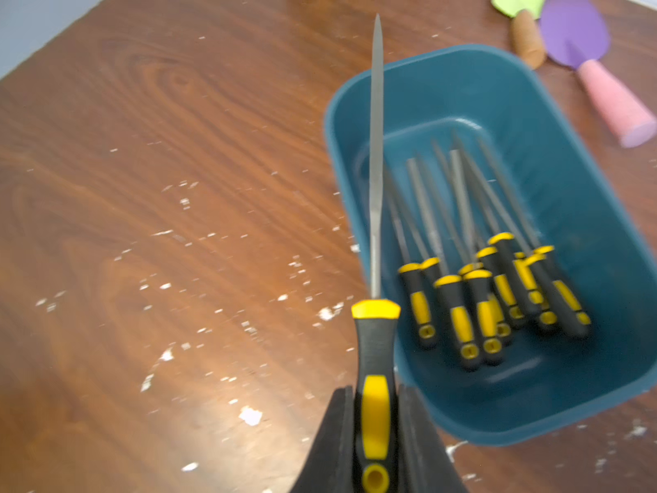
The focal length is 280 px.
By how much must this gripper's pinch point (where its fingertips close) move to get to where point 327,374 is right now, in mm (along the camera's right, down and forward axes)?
(-15, 41, 122)

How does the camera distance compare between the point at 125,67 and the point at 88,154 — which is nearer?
the point at 88,154

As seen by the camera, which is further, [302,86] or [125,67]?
[125,67]

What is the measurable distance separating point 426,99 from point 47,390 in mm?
384

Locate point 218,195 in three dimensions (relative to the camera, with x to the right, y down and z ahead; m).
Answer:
(-0.106, -0.047, 0.288)

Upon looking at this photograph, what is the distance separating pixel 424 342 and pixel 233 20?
0.44 metres

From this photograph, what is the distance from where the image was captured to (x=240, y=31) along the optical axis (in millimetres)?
374

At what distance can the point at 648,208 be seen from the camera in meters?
0.22

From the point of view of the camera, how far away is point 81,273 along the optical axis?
277 millimetres

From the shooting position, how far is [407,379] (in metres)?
0.16

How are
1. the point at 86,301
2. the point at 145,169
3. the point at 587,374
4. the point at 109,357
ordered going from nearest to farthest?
the point at 587,374, the point at 109,357, the point at 86,301, the point at 145,169

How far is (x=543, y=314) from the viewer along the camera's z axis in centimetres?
18.9

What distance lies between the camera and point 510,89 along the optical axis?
8.31 inches

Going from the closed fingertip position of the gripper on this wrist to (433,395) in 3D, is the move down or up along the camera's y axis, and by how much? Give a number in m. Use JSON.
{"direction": "down", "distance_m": 0.047}

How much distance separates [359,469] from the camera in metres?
0.07

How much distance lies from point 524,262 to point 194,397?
0.897 feet

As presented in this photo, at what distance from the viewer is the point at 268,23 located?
1.228 feet

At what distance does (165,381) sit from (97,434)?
5.4 centimetres

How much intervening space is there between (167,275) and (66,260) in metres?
0.10

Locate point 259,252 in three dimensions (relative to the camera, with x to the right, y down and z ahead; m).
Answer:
(-0.060, 0.005, 0.260)

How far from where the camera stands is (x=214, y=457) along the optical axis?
208 mm

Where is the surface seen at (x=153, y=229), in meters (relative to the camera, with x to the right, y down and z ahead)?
(-0.164, -0.015, 0.284)

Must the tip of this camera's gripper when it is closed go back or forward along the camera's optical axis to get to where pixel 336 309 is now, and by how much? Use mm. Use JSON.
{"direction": "forward", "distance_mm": 138}

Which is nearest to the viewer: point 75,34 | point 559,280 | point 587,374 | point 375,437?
point 375,437

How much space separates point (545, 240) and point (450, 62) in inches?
6.27

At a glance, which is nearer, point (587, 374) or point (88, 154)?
point (587, 374)

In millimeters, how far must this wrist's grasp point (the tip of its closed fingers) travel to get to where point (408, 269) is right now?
138
